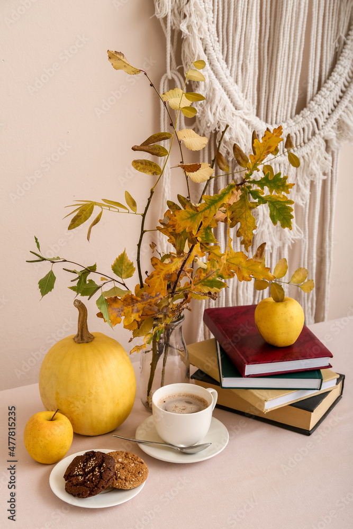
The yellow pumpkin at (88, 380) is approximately 133 mm in width.
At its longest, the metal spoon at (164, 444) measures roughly 130 mm.
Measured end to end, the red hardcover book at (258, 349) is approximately 206 mm.
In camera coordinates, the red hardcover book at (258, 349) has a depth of 931 mm.
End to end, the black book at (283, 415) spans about 202 mm.
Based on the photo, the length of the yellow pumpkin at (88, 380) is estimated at 189 mm.
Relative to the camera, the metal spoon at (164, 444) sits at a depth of 837 mm.
